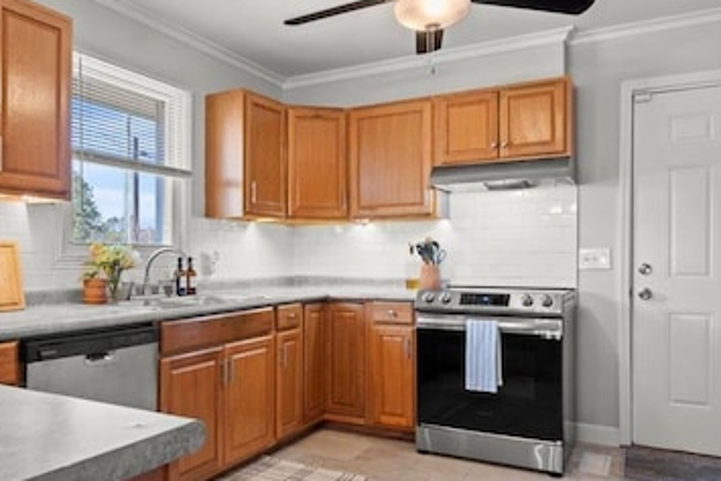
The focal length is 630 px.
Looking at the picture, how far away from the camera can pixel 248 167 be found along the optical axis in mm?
4139

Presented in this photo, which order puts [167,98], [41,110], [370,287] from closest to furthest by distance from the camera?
[41,110], [167,98], [370,287]

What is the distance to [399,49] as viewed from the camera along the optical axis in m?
4.50

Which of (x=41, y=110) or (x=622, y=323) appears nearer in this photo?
(x=41, y=110)

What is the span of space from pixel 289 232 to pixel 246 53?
1424 mm

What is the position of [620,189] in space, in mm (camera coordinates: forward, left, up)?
(4161, -1603, 317)

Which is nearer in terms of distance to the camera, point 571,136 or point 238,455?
point 238,455

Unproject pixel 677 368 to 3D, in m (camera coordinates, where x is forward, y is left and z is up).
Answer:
(4.04, -1.88, -0.77)

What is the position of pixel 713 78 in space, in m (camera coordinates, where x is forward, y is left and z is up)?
(4.00, -2.07, 0.96)

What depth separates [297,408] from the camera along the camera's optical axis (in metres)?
3.93

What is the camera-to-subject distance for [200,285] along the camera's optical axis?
409 cm

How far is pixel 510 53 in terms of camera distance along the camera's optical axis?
4372mm

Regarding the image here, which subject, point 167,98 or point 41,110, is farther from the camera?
point 167,98

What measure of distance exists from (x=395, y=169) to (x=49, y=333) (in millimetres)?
2746

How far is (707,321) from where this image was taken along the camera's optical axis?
3978 mm

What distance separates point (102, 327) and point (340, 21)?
2393 mm

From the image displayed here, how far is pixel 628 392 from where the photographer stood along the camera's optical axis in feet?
13.5

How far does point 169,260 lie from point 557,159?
8.02 ft

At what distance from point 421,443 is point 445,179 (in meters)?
1.64

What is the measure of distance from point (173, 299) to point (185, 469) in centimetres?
100

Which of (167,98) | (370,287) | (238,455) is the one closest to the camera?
(238,455)

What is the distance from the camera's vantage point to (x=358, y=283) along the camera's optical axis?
194 inches

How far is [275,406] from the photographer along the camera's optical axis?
3.69 m
